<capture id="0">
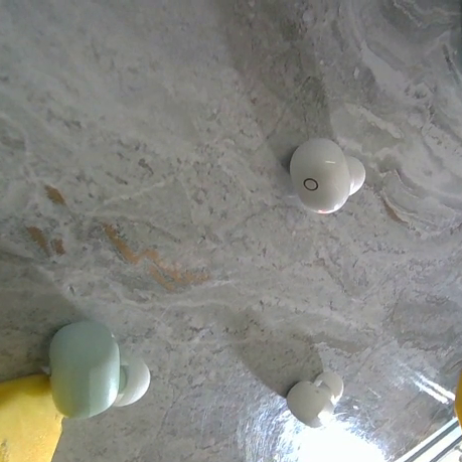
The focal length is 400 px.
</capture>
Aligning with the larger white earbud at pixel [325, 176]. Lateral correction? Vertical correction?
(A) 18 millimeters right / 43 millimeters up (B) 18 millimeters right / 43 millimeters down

(A) 18 millimeters right / 43 millimeters up

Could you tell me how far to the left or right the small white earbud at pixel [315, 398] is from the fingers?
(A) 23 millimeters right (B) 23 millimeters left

(A) 23 millimeters right

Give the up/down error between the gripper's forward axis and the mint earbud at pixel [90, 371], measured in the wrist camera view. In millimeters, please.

12 millimeters up

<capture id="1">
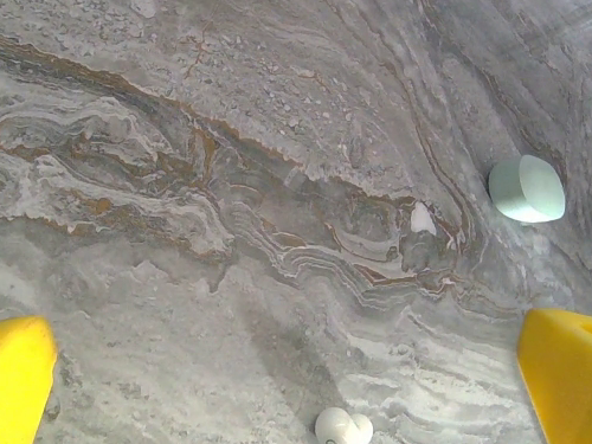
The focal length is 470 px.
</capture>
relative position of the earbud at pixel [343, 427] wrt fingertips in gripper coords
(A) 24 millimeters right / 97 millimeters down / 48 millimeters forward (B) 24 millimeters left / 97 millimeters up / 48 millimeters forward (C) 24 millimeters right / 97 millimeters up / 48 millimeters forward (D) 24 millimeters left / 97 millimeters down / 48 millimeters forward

(A) 24 millimeters right / 97 millimeters down / 48 millimeters forward

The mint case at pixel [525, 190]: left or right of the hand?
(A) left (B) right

(B) right

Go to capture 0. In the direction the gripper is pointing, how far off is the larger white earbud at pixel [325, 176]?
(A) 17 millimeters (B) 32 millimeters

(B) 32 millimeters

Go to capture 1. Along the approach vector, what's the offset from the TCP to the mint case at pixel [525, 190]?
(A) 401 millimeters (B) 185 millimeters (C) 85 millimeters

(B) 185 millimeters

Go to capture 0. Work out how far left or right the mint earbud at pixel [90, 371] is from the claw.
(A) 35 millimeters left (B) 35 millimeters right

(A) 35 millimeters left

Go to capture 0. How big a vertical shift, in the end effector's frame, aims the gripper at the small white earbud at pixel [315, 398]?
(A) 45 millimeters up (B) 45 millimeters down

(B) 45 millimeters down

